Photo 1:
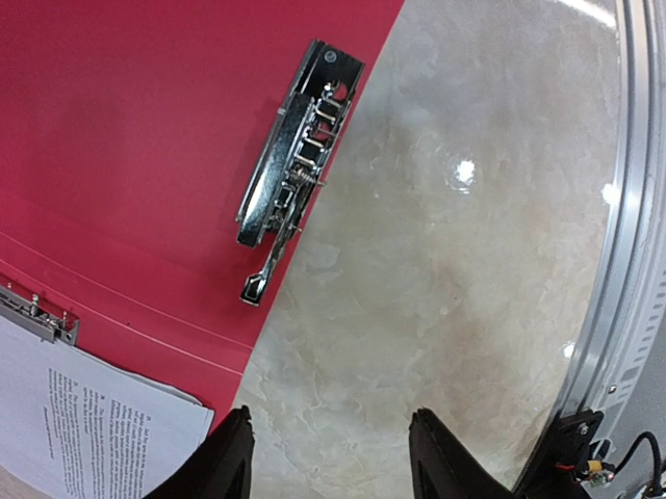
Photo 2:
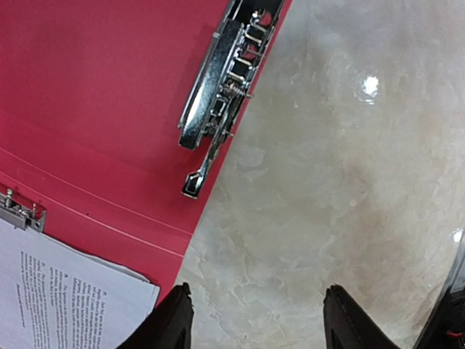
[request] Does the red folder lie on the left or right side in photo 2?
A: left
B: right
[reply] A: left
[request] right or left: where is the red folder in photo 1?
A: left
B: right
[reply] A: left
